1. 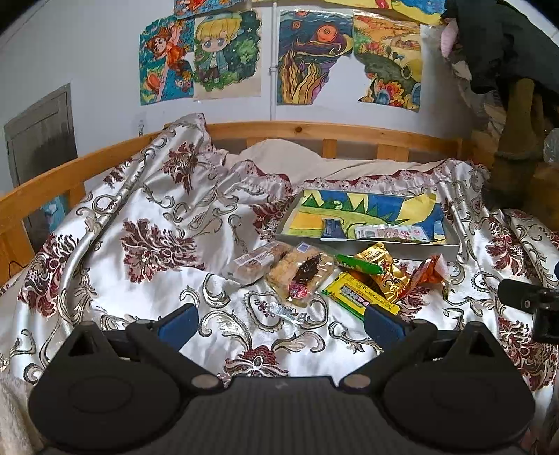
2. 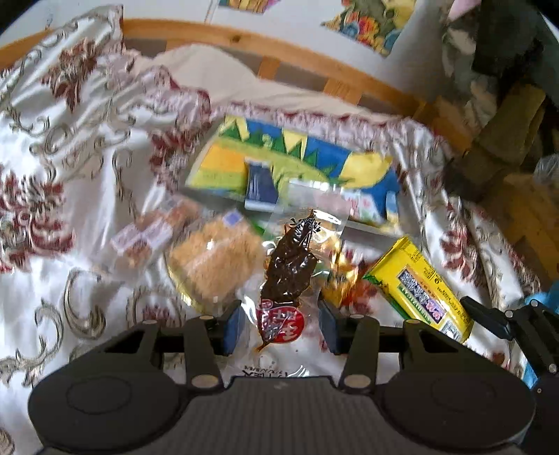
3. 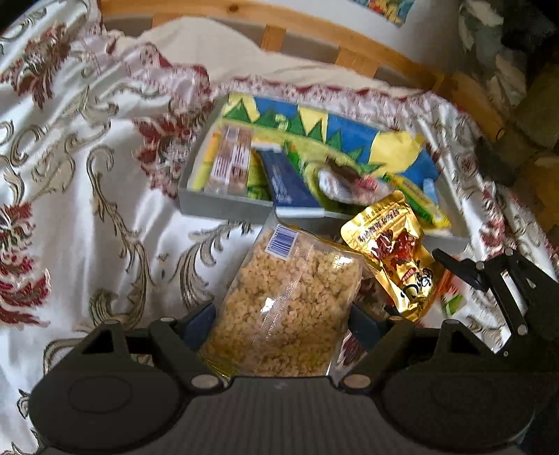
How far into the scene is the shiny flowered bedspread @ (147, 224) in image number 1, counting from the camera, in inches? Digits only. 16.2
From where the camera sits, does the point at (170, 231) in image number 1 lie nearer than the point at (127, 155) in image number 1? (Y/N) Y.
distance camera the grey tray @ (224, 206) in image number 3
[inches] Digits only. 9.2
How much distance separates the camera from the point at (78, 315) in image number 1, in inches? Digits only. 8.3
